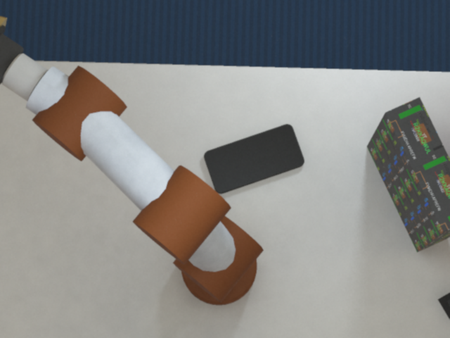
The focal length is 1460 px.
[INFO] the phone at (254, 158) distance from pixel (276, 130): 0.06 m
[INFO] the phone at (254, 158) depth (from camera): 2.46 m
[INFO] depth of the box at (414, 172): 2.16 m
[INFO] sensor-to-pixel (276, 130) distance: 2.46 m
[INFO] farther from camera (pixel (407, 210) vs pixel (278, 60)): pixel (278, 60)
[INFO] pixel (60, 78) distance from viewpoint: 2.12 m
[INFO] pixel (429, 260) depth value: 2.44 m
[INFO] distance from camera to pixel (34, 289): 2.43 m
